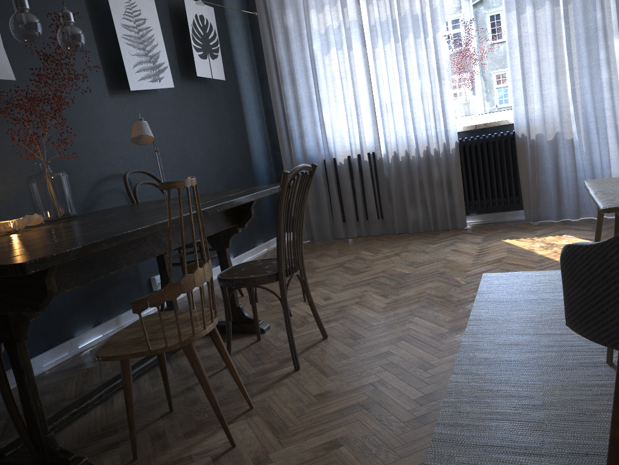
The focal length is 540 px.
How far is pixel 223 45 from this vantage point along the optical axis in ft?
15.1

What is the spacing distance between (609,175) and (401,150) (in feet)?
5.17

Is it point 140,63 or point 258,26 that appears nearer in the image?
point 140,63

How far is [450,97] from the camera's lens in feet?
14.2

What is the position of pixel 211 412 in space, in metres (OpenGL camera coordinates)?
(-0.36, -0.62, -1.96)

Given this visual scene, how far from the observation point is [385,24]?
14.3ft

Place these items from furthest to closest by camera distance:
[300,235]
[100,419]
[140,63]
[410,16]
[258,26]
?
[258,26], [410,16], [140,63], [300,235], [100,419]

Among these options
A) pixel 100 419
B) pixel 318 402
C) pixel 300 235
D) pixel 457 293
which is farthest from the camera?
pixel 457 293

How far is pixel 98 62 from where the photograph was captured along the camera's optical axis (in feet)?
10.6

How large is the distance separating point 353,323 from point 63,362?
1.51m

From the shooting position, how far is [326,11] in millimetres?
4593

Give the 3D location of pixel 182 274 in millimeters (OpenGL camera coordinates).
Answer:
(-833, -220, -3525)

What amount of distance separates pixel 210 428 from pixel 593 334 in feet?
4.08

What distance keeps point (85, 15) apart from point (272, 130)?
7.34 ft

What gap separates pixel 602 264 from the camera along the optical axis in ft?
3.69

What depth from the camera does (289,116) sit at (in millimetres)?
4936

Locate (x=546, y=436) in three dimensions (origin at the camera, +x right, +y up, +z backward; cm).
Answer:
(65, -54, -148)

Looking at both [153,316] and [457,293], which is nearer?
[153,316]

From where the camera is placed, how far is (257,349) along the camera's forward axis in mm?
2512

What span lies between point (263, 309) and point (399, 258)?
46.1 inches

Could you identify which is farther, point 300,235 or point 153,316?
point 300,235

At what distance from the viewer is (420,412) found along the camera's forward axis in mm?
1718

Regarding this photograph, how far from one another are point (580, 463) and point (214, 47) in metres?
3.86
